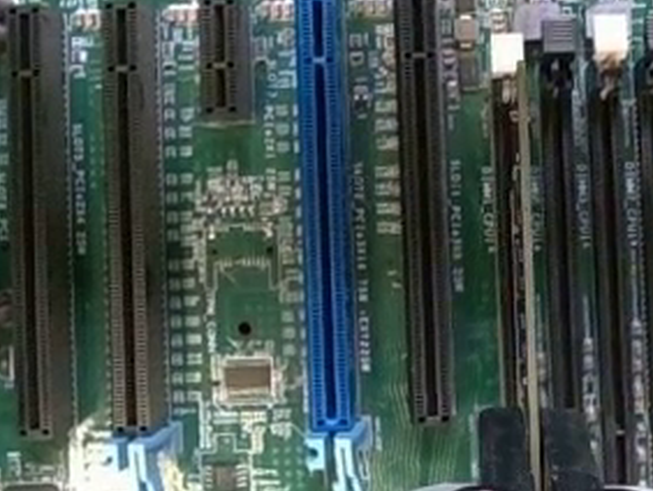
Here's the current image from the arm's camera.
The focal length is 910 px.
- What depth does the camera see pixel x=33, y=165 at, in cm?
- 19.8 centimeters
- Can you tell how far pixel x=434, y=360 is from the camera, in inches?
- 7.4 inches
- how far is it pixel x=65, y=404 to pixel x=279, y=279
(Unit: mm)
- 51 millimeters
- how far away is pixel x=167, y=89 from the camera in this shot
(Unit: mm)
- 200 millimeters
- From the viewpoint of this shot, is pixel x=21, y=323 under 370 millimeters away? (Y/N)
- Y
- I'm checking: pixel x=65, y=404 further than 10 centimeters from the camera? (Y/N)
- Y
